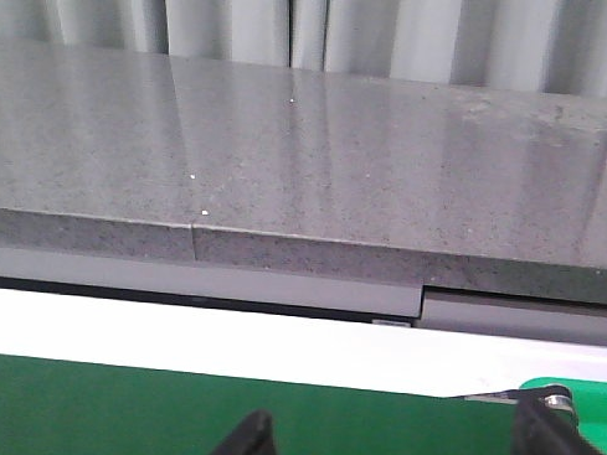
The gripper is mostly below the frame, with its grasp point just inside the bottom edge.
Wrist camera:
Question for the scene: gripper goes 300 millimetres ahead in its facing direction — is the belt near 143,434 still beyond it? (yes/no)

no

So is the belt near 143,434 left of the fingers, or right of them?

Pretty sure it's left.

